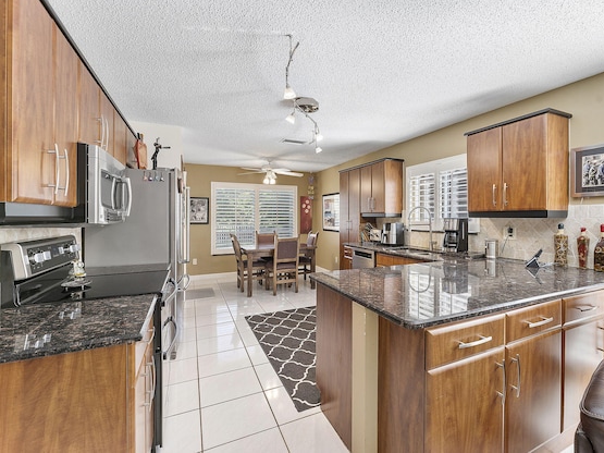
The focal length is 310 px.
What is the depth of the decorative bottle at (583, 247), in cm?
242.4
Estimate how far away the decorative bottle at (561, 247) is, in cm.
255.7
